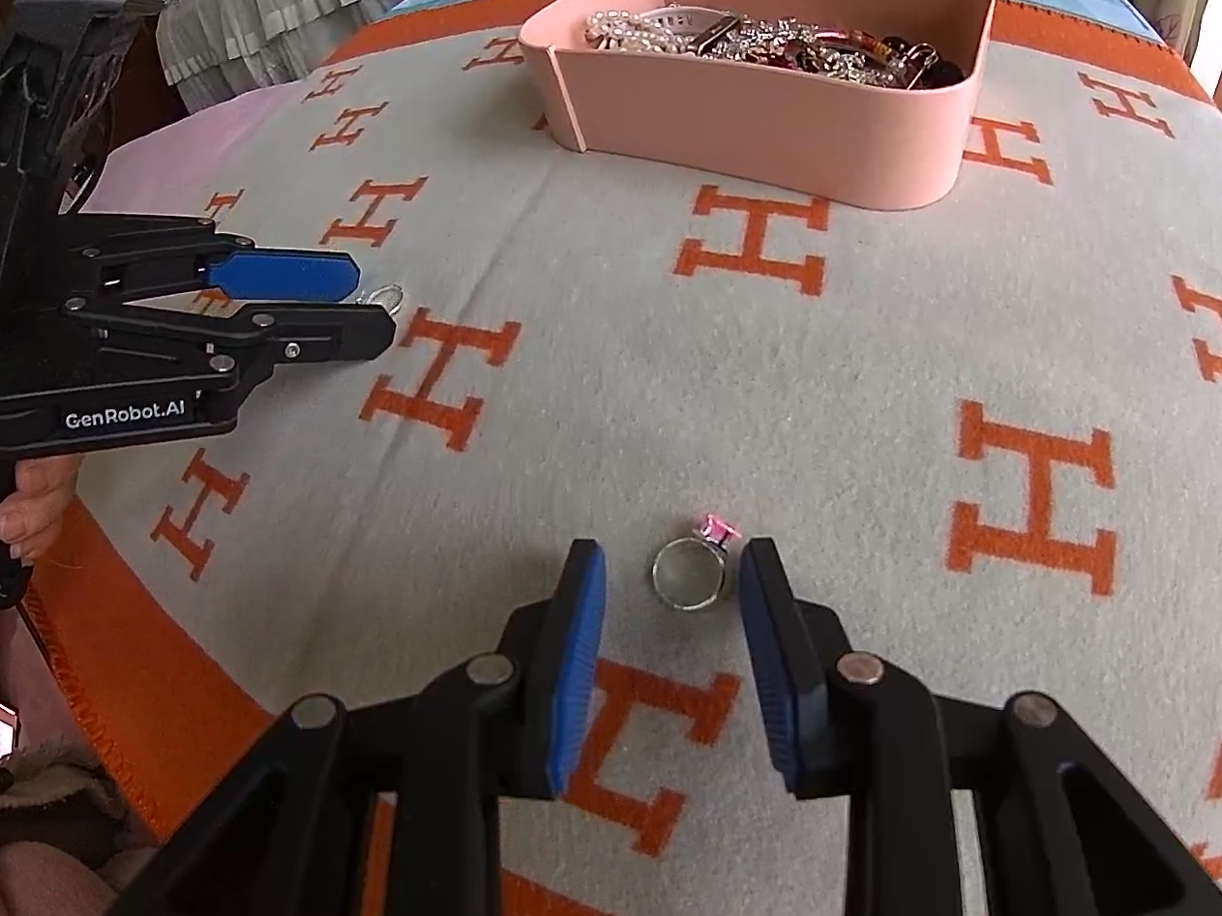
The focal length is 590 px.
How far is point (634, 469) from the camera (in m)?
0.147
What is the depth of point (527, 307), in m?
0.182
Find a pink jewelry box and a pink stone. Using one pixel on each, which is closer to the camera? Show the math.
Pink jewelry box: pixel (765, 122), depth ≈ 17.2 cm
Pink stone: pixel (695, 565), depth ≈ 13.1 cm
Comparison: 13.1 < 17.2
Closer: pink stone
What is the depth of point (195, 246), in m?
0.155
